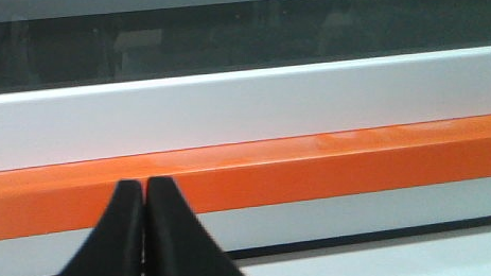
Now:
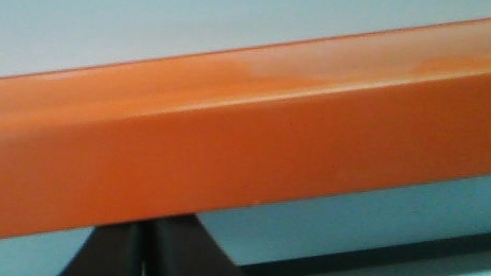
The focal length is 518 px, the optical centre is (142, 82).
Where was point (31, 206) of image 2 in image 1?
[70, 211]
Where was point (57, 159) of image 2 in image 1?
[82, 192]
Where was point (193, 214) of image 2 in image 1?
on the gripper
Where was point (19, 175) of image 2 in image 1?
[66, 198]
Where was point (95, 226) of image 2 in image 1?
on the gripper
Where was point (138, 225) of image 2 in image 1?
on the gripper
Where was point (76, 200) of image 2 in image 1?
[89, 208]
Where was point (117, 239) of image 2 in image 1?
on the gripper
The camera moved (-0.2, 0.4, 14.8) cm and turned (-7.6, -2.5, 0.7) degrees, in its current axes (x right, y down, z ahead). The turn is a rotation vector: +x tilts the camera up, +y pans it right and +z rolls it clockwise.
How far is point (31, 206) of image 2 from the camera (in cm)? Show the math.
Same point in image 1: (70, 211)
Lens distortion: small
With the camera's turn undone = (70, 211) rotated by (7.6, 2.5, -0.7) degrees = (95, 140)
Shift in y = 140 - 206 = -66 px
Pixels from centre = 140 - 82 = 58 px
Depth = (focal length * move down - pixels from centre * move ahead) / shift = (518 * 0.4 - 58 * 14.8) / (-66) = (207.2 - 858.4) / (-66) = -651.2 / (-66) = 9.9 cm
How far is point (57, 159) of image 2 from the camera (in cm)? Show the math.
Same point in image 1: (82, 192)
Lens distortion: small
With the camera's turn undone = (82, 192) rotated by (7.6, 2.5, -0.7) degrees = (107, 122)
Shift in x = 107 - 57 = 50 px
Pixels from centre = 107 - 142 = -35 px
Depth = (focal length * move right - pixels from centre * move ahead) / shift = (518 * (-0.2) - (-35) * 14.8) / 50 = (-103.6 - (-518)) / 50 = 414.4 / 50 = 8.3 cm
